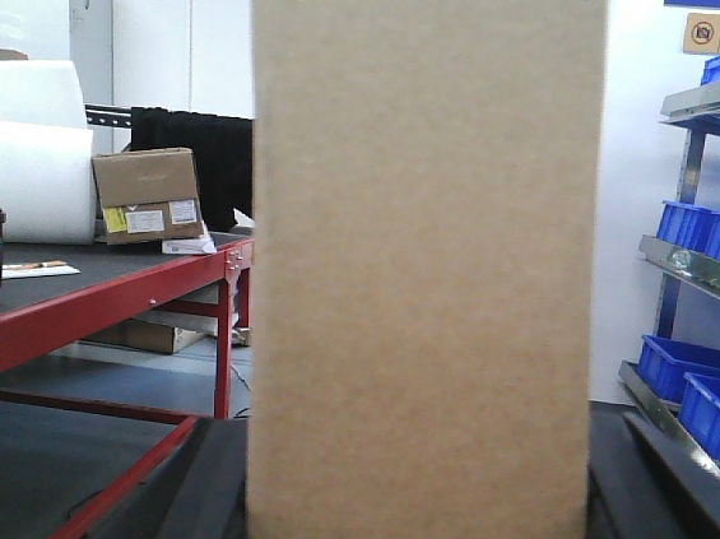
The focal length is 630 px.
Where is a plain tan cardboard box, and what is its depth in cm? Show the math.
Position in the image: (427, 307)
Edges: (254, 303), (591, 307)
Apparent size = √((591 - 254)² + (307 - 303)²) = 337 px
True size ≈ 4.3 cm
Distance from the camera = focal length × true size / apparent size = 630 × 4.3 / 337 = 8.0 cm
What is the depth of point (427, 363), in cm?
8.1
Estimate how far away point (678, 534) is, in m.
0.076
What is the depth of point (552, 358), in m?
0.081
